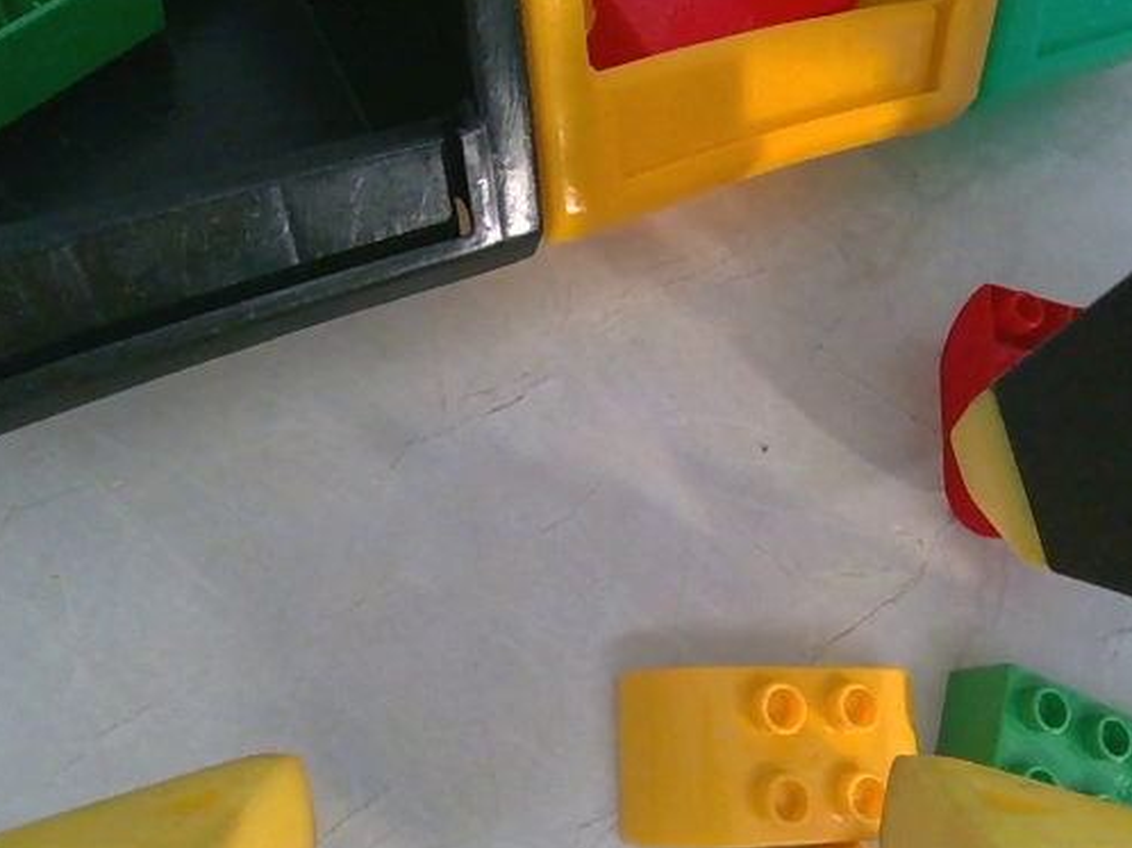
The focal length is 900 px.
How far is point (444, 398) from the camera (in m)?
0.184
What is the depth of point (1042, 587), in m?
0.216
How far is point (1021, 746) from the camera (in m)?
0.179
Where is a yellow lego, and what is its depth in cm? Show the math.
Position in the image: (737, 755)
Edges: (767, 669), (767, 844)
Span in pixels = 844 − 669 = 175 px
Physical span ≈ 3.0 cm
Depth = focal length × physical span ÷ span in pixels = 900 × 3.0 ÷ 175 = 15.4 cm
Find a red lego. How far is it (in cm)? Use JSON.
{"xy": [1001, 323], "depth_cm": 21.4}
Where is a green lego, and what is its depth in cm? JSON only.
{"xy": [1017, 721], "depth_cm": 18.1}
